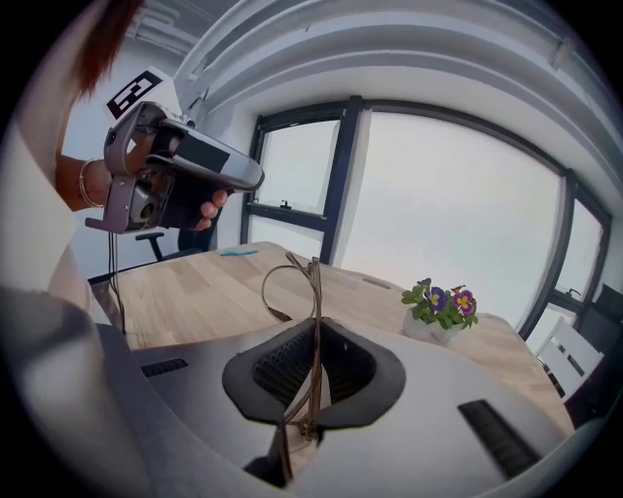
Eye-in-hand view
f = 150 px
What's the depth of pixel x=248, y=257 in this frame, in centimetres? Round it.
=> 62cm
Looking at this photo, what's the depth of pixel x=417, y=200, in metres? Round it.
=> 0.76m
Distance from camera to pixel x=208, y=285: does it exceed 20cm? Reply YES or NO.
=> YES
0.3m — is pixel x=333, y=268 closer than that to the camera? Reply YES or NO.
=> NO
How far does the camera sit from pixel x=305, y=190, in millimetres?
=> 1073mm
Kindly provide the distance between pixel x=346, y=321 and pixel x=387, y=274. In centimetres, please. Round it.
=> 69cm
